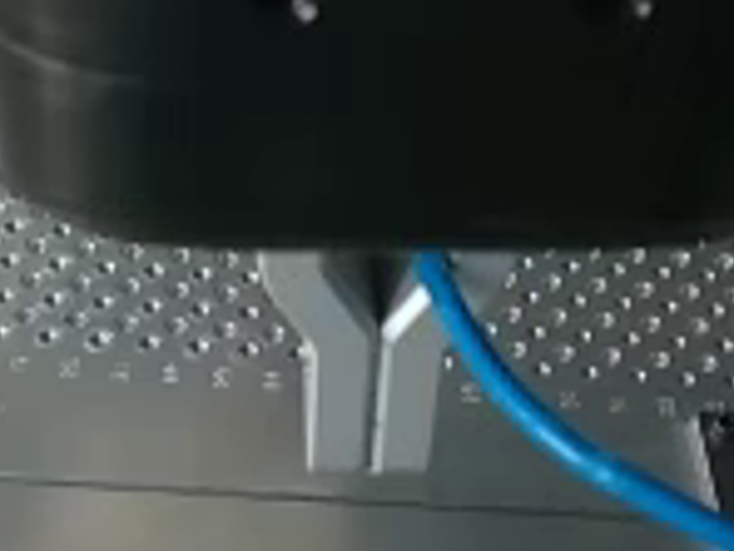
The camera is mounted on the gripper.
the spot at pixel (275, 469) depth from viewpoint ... 56.1 centimetres.
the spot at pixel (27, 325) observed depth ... 59.1 centimetres.
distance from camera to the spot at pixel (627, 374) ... 62.2 centimetres.
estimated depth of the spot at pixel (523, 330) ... 63.0 centimetres.
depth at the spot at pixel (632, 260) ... 67.0 centimetres.
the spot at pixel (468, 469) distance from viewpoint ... 57.6 centimetres.
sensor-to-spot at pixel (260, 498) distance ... 55.2 centimetres.
